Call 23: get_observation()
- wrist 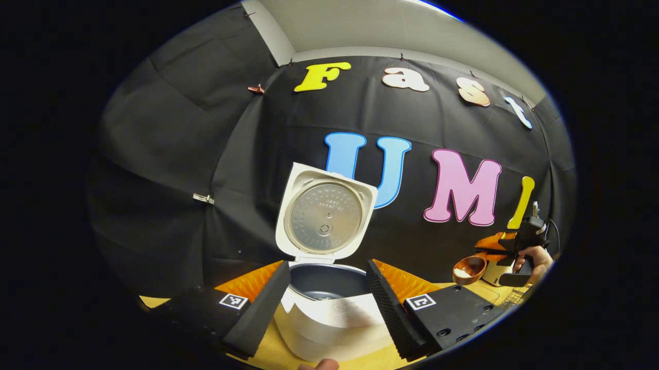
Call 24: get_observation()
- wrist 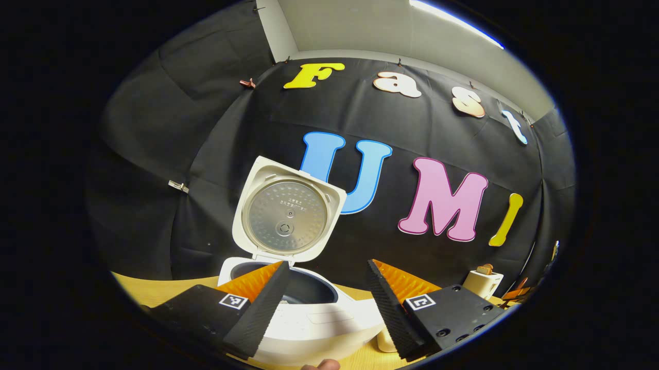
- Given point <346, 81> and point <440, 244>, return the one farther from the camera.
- Point <346, 81>
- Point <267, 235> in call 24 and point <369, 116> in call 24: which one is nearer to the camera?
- Point <267, 235> in call 24
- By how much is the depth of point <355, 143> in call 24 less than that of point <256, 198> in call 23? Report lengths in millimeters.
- 114 mm
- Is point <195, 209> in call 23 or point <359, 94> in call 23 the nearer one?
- Point <195, 209> in call 23
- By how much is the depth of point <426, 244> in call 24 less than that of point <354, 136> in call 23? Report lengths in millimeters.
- 122 mm
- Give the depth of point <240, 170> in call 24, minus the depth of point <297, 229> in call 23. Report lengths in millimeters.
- 280 mm
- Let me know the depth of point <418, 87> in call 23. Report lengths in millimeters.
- 585 mm
